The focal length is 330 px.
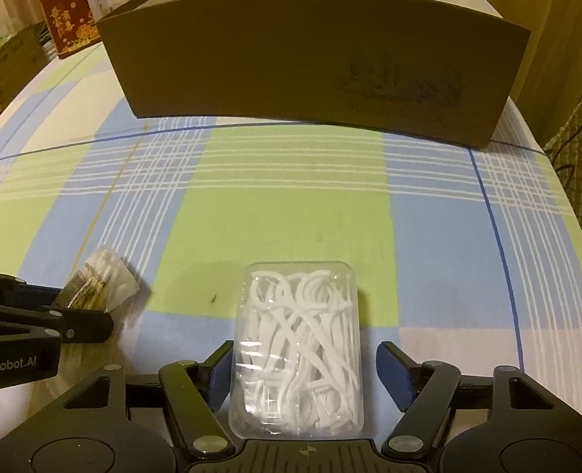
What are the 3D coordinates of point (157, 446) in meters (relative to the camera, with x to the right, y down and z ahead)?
(-0.026, 0.039, 0.051)

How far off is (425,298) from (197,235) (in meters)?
0.148

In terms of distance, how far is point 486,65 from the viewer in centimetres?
18.1

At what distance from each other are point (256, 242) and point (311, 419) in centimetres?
12.1

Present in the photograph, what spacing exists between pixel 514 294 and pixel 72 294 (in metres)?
0.266

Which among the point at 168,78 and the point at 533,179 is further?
the point at 168,78

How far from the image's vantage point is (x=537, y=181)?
22.5 centimetres

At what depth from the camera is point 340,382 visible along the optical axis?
0.117 meters

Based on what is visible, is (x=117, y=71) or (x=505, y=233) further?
(x=117, y=71)

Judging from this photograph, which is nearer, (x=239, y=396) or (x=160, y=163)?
(x=239, y=396)

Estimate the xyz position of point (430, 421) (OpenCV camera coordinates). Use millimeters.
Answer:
(31, 40, 60)

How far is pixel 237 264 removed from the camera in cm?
20.0

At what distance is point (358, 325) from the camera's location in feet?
0.431

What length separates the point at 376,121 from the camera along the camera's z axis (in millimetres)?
255

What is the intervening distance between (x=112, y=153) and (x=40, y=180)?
0.097m

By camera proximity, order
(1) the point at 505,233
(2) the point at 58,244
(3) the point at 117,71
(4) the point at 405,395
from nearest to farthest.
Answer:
(4) the point at 405,395, (1) the point at 505,233, (2) the point at 58,244, (3) the point at 117,71

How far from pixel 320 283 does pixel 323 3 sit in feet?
0.589

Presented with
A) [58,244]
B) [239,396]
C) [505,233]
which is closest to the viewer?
[239,396]

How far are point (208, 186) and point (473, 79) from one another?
0.210m

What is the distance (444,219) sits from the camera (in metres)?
0.208

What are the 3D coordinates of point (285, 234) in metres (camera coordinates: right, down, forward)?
(-0.003, -0.001, 0.210)

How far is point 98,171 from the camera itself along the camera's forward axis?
27.1cm

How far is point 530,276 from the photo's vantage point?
6.92 inches
